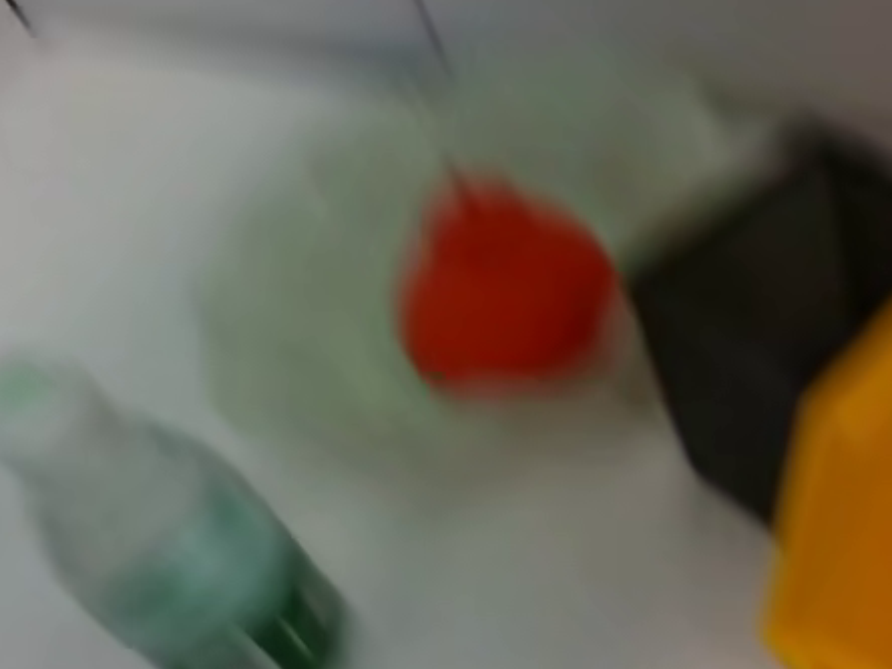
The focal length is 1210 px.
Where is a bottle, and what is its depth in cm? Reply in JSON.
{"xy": [165, 545], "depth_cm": 32.8}
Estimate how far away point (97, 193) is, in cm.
67.0
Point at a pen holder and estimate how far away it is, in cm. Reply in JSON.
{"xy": [738, 344], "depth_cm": 31.1}
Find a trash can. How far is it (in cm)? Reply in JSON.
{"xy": [888, 585], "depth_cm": 32.9}
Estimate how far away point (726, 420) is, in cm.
35.1
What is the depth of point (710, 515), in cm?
39.5
